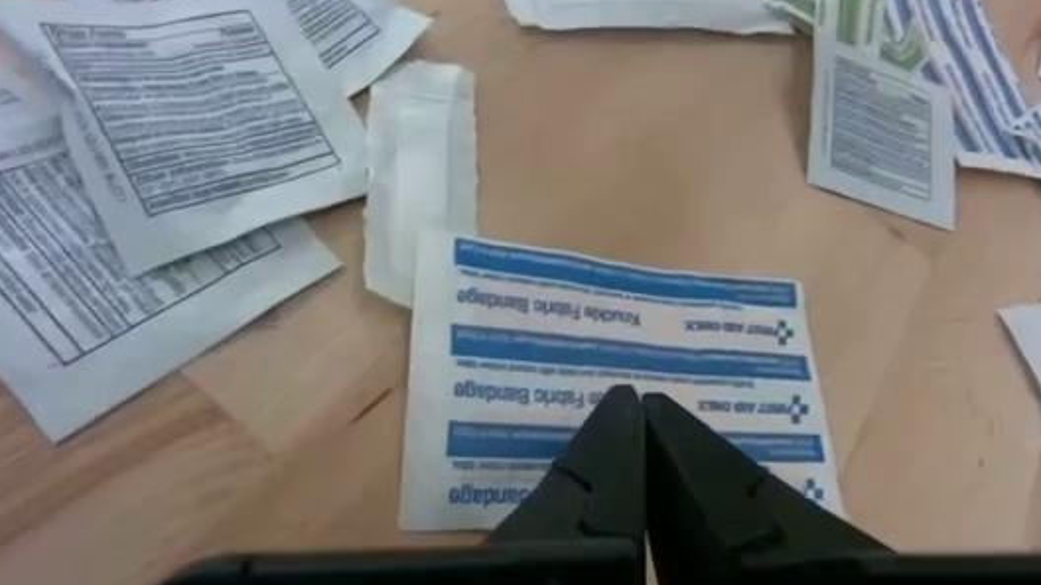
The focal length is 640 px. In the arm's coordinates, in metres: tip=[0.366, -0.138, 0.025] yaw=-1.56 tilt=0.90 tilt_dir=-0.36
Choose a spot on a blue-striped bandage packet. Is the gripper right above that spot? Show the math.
Blue-striped bandage packet: pixel (614, 369)
Going straight down, the gripper lands at: (614, 436)
Offset right in the image: about 0.000 m
Offset up in the image: about 0.014 m
Image right, in the arm's axes = (cos(yaw), sin(yaw)) = (cos(-1.56), sin(-1.56)) = (0.011, -1.000)
Image up, in the arm's axes = (-sin(yaw), cos(yaw)) = (1.000, 0.011)
Move = offset right * image right + offset up * image up = 0.000 * (0.011, -1.000) + 0.014 * (1.000, 0.011) = (0.014, 0.000) m
Target = tip + move = (0.366, -0.138) + (0.014, 0.000) = (0.380, -0.138) m
Distance to move = sqrt(0.014^2 + 0.000^2) = 0.014 m
Lined up (within 0.02 m)? 0.014 < 0.02, so yes
